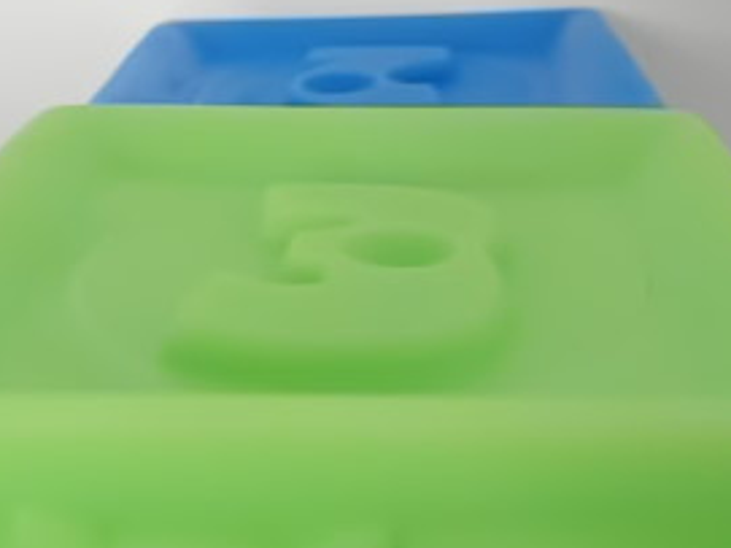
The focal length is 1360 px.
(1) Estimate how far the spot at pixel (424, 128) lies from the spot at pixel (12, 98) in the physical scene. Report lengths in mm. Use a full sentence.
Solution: The distance separating the spot at pixel (12, 98) and the spot at pixel (424, 128) is roughly 81 millimetres.
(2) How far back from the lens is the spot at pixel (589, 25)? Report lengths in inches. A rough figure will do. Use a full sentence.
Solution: The spot at pixel (589, 25) appears at a camera distance of 6 inches.
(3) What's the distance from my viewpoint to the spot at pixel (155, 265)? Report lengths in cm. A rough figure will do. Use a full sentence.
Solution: The spot at pixel (155, 265) appears at a camera distance of 8 centimetres.
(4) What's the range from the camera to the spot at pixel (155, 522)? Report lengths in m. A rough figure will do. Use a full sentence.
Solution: The range from the camera to the spot at pixel (155, 522) is 0.07 metres.
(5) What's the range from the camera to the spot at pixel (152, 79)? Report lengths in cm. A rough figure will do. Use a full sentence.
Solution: Along the camera's viewing axis, the spot at pixel (152, 79) is 14 centimetres out.
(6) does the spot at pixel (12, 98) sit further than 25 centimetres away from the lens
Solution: No.
